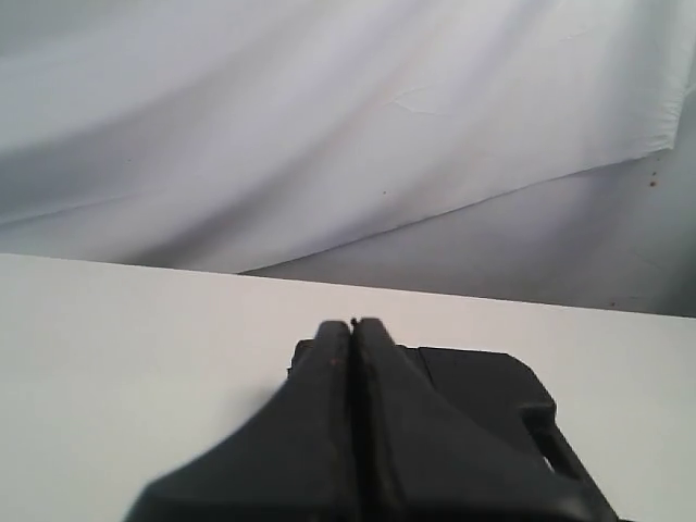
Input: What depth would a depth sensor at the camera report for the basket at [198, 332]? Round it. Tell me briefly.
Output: I can't find the basket in this picture.
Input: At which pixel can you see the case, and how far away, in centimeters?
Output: [479, 392], 44 centimetres
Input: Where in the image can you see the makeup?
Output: This photo doesn't show any makeup.
